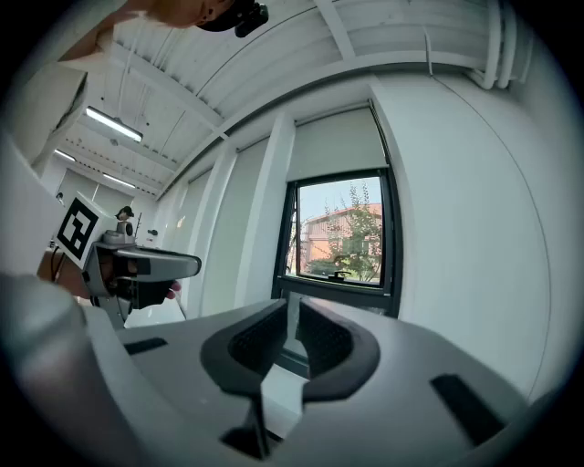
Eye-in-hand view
Camera-to-pixel (382, 204) range? Report lengths in centimeters.
=> 81.8 cm.
I'd like the distance from the camera to pixel (352, 152). Report lengths in centimeters.
=> 83.6 cm.
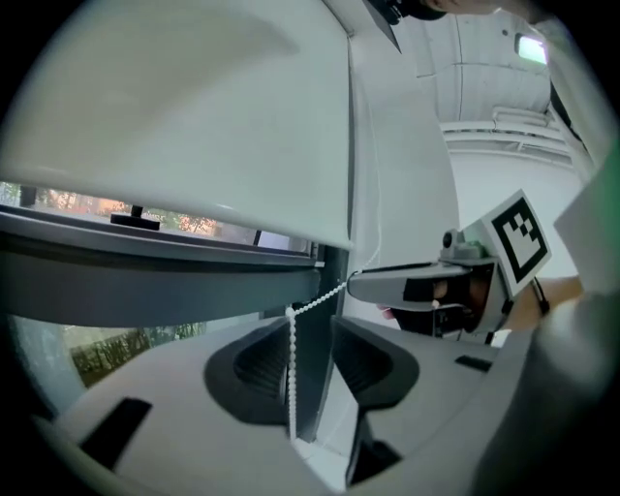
Camera-to-pixel (307, 356) range? Report lengths in centimeters.
=> 32.9 cm.
I'd like the distance from the camera to pixel (353, 307). Report lengths in centimeters.
=> 31.4 cm.
